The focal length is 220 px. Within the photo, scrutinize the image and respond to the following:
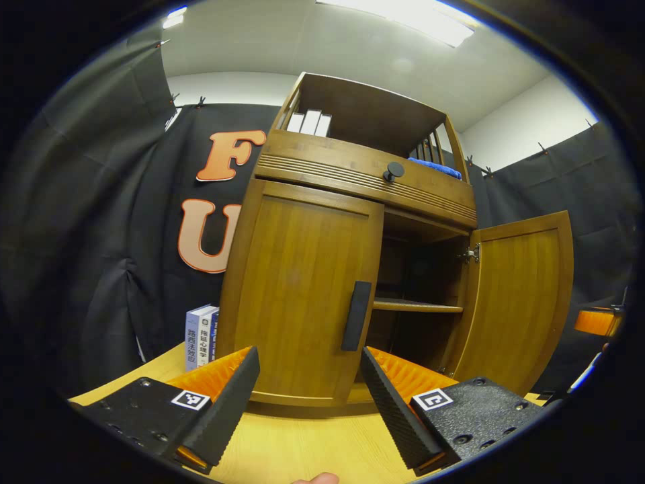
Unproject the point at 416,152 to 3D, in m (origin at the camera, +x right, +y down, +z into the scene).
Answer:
(0.442, -0.472, 0.859)

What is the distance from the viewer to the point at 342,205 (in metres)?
0.41

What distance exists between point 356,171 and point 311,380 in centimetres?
50.5

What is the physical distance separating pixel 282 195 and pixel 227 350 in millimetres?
354

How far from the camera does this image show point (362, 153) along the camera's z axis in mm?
455

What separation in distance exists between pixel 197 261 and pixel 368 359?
83.5 cm

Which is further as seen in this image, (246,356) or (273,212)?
(273,212)

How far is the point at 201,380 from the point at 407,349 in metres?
0.77

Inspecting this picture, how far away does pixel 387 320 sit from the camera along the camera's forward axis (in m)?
0.81

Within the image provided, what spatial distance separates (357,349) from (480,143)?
232.2cm

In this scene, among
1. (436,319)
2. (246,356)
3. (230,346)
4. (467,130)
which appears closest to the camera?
(246,356)

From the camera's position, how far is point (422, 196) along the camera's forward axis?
0.45m

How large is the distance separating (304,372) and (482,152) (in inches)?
91.22

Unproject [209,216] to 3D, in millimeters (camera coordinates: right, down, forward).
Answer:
(-452, -116, 770)

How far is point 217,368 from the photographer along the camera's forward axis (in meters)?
0.10

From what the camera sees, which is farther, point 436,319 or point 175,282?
point 175,282

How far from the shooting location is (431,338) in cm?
54.0

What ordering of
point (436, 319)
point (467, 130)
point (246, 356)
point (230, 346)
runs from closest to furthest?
1. point (246, 356)
2. point (230, 346)
3. point (436, 319)
4. point (467, 130)

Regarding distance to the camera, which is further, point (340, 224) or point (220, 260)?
point (220, 260)

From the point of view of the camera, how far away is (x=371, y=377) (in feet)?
0.37

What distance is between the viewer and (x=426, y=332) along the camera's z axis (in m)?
0.58

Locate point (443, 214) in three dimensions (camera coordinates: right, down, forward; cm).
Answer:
(28.7, -7.4, 45.1)

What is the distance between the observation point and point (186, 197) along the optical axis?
0.76 meters
